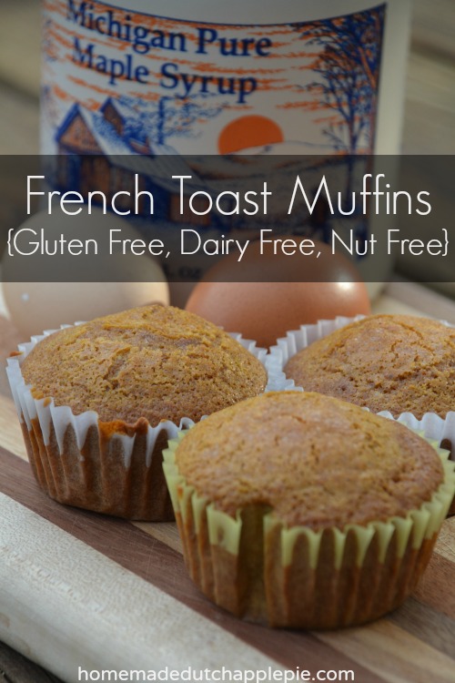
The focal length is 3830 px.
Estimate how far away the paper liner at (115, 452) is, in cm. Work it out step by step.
Edges: (20, 345), (171, 519)
Actual span ≈ 6.0 cm
Apparent span = √((171 − 20)² + (519 − 345)²) = 230 px
Depth = focal length × actual span / apparent span = 3830 × 6.0 / 230 = 99.9 cm
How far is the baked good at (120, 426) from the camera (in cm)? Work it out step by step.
Edges: (6, 376), (267, 376)
Actual span ≈ 6.8 cm
Apparent span = 267 − 6 = 261 px
Depth = focal length × actual span / apparent span = 3830 × 6.8 / 261 = 99.8 cm
